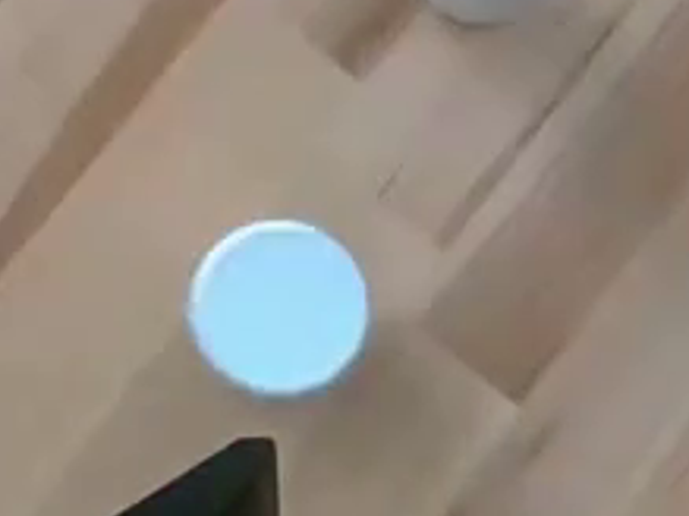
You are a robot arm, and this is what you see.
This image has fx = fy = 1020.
Pixel 51,14 appears at a camera distance of 11.0 inches.
Measured from the camera, pixel 552,511 is 11.2 inches away.
Pixel 637,401 has a depth from the camera of 11.4 inches.
From the viewpoint of this photo, pixel 451,174 is 11.3 inches away.
The segment joining pixel 649,45 and pixel 51,14 has a length of 6.5 inches.
The 3D distance between pixel 117,423 and pixel 451,174 comes to 4.5 inches.
